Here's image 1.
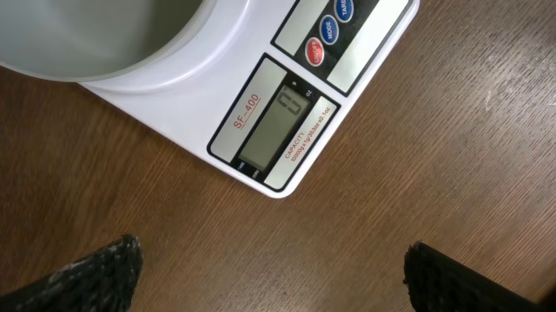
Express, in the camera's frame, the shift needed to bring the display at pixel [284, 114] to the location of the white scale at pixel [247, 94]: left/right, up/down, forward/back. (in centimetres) 2.1 cm to the left, 1.0 cm up and 0.5 cm back
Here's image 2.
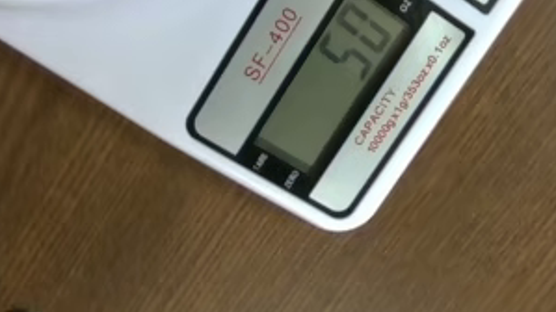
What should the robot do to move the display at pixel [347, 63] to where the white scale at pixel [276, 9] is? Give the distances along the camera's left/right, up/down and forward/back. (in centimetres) 1.9 cm to the left, 1.4 cm up and 0.6 cm back
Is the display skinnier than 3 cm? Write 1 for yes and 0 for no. 1
